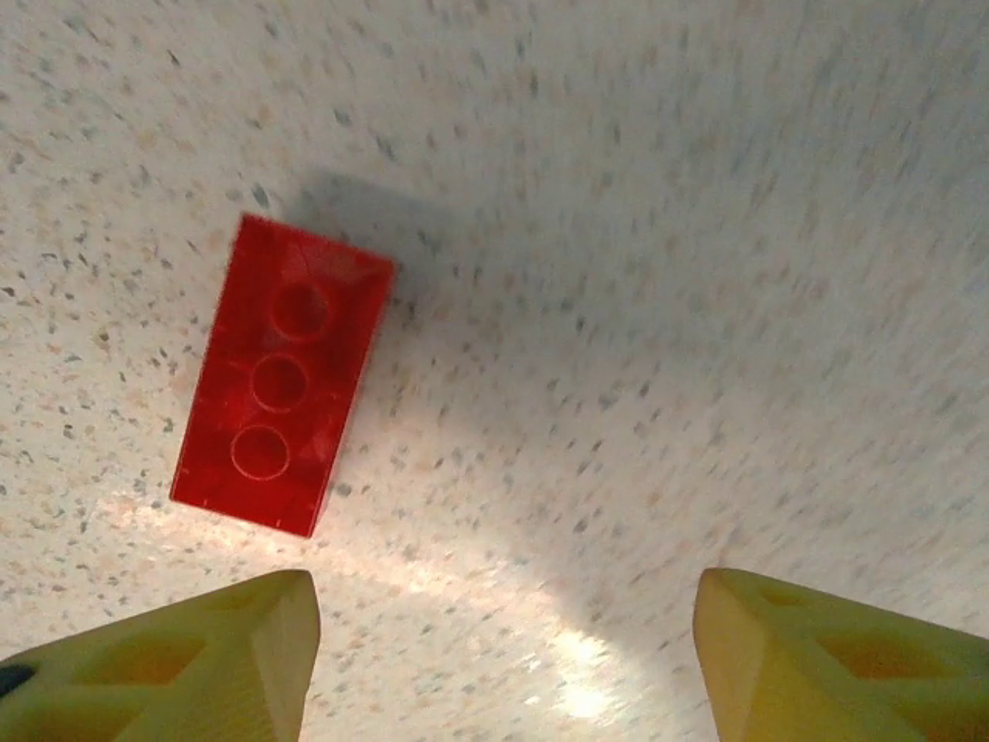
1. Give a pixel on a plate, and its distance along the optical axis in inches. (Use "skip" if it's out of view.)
skip
2. Locate the red lego and estimate the distance from the camera (inches). (Use "skip" if it's out of view.)
column 282, row 377, 5.0 in
